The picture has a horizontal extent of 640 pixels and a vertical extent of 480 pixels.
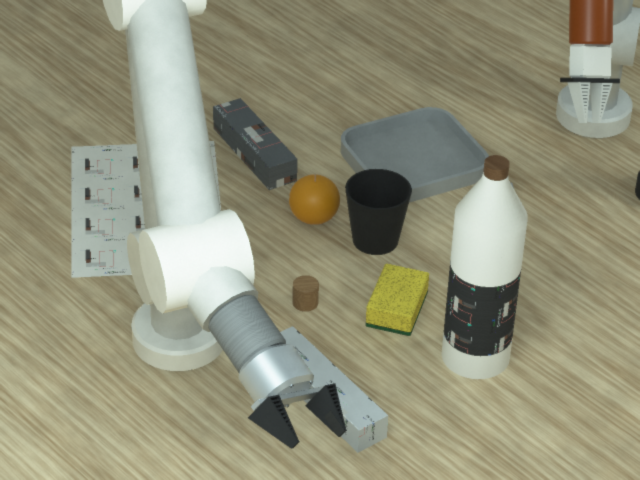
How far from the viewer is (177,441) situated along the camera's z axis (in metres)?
2.19

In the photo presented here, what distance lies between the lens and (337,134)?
2688 millimetres

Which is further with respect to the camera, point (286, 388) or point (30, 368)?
point (30, 368)

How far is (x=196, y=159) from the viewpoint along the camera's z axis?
6.393 feet

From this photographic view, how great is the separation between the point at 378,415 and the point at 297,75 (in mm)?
793

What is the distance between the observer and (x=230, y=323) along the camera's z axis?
1884 mm

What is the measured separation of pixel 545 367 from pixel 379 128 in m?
0.54

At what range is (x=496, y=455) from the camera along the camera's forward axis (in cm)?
218.4

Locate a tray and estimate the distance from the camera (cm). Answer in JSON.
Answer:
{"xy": [417, 150], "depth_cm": 265.7}

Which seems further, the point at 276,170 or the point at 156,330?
the point at 276,170

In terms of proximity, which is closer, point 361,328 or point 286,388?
point 286,388

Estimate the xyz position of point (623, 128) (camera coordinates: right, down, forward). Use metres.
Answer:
(0.456, -0.168, 2.703)

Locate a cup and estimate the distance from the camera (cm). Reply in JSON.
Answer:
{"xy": [377, 209], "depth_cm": 240.4}

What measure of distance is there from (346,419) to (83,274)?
0.46 metres

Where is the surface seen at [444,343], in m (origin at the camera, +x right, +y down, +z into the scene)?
(0.159, 0.132, 2.294)

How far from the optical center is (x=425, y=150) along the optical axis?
2657 millimetres

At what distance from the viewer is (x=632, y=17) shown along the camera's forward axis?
102.39 inches

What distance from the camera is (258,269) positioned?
96.13 inches

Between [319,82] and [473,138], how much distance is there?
28.5 centimetres
